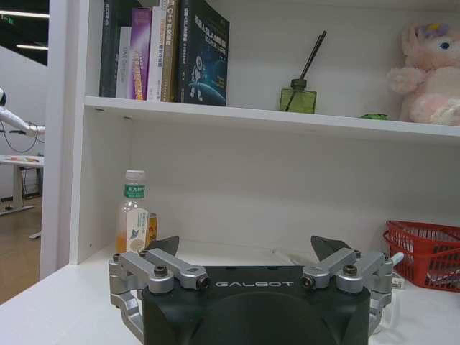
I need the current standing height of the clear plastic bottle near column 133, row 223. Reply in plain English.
It stands 194mm high.
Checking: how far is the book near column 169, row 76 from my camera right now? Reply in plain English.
Its depth is about 572mm.
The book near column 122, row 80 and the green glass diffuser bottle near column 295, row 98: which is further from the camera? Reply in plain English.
The green glass diffuser bottle is the farther one.
